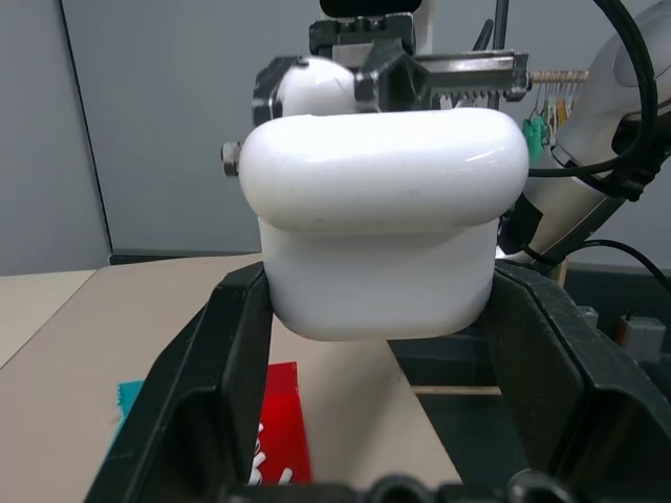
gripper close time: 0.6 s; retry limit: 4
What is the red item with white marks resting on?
The red item is on the beige tabletop.
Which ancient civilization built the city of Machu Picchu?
The Inca
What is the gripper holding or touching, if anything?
A glossy white rounded object
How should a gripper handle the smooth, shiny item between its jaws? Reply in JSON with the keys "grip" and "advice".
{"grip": "gentle but firm", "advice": "Hold it evenly from both sides and move slowly so it doesn't slip."}
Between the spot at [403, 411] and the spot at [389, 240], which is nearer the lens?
The spot at [389, 240].
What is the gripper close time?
0.6 s
